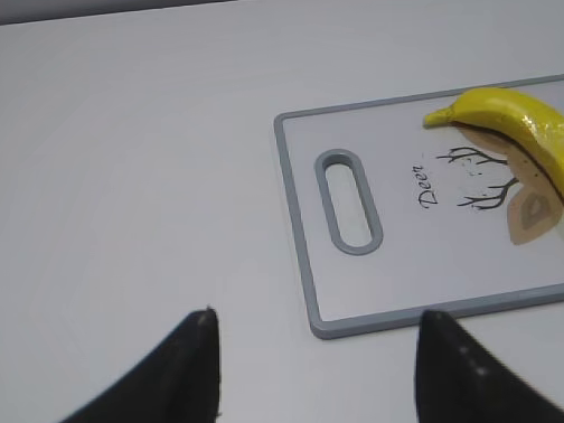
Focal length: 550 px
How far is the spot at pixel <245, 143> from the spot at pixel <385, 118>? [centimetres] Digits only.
12.9
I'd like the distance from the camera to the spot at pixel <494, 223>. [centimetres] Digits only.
41.2
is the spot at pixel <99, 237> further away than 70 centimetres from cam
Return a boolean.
false
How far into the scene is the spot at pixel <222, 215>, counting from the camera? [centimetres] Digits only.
44.7
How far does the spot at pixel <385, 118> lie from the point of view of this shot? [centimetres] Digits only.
49.6
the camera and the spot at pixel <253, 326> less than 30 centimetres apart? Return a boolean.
false
